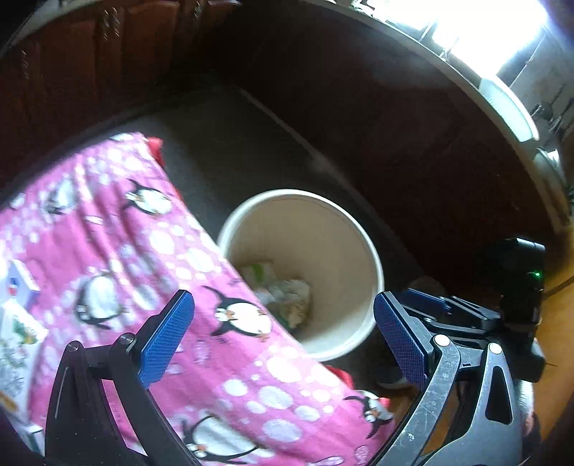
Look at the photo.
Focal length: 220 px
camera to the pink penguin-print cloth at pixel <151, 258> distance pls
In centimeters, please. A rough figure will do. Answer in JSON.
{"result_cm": 16}
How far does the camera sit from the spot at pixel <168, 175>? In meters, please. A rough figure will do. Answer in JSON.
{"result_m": 0.83}
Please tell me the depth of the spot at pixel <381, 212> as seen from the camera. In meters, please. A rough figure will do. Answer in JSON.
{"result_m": 1.01}
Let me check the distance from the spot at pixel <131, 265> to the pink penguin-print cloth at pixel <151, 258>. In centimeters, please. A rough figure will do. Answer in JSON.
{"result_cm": 2}
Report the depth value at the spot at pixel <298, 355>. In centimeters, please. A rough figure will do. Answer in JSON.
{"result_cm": 16}
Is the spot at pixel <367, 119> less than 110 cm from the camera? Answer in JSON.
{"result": true}
